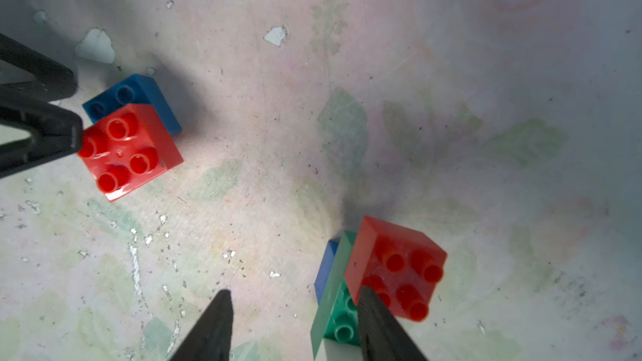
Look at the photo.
Estimate how much forward motion is left before the fingertips draw even with the long green rectangular plastic brick near x=337, y=319. [mm] Number only. -> 17
For this image, determine the depth of the outer blue square plastic brick near x=327, y=262. [mm] Number only. -> 154
distance left right from fingers to the long green rectangular plastic brick near x=337, y=319? [mm] -> 24 right
For the next grasp on the outer blue square plastic brick near x=327, y=262, shift left or shift right? -> right
How much should the hand move up or down, in its own frame, to line up with the long green rectangular plastic brick near x=337, y=319? [mm] -> 41 down
